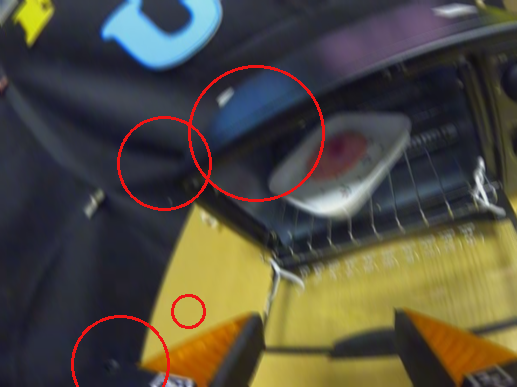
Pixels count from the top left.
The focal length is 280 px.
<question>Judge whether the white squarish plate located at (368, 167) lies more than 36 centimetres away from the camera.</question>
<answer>no</answer>
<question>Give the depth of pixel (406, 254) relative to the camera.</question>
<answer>around 24.6 centimetres</answer>
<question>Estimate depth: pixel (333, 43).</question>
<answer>around 24.1 centimetres</answer>
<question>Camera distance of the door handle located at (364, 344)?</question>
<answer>around 20.8 centimetres</answer>
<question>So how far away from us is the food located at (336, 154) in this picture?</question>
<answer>around 29.5 centimetres</answer>
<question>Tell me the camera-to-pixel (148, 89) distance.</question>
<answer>around 72.0 centimetres</answer>
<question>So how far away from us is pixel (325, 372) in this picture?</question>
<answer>around 21.1 centimetres</answer>
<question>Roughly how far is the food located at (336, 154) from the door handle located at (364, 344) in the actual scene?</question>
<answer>around 22.7 centimetres</answer>
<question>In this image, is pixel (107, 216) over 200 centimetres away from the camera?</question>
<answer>no</answer>
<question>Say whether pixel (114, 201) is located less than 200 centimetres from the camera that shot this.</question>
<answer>yes</answer>
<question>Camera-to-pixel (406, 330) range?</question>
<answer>around 10.5 centimetres</answer>
